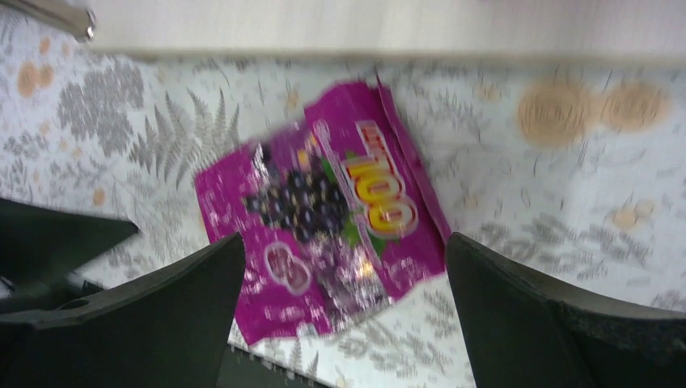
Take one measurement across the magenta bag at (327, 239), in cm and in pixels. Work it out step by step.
Physical size ≈ 13.4 cm
Edges: (278, 130), (363, 317)
Apparent size = √((363 - 278)² + (317 - 130)²) = 205 px
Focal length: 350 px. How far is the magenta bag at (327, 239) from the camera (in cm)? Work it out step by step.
Depth = focal length · physical size / apparent size = 350 · 13.4 / 205 = 22.9 cm
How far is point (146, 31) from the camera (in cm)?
27.7
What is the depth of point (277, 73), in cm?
30.5
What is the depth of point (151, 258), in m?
0.366
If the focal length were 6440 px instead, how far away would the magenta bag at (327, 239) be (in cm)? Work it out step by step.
Depth = focal length · physical size / apparent size = 6440 · 13.4 / 205 = 421.0 cm
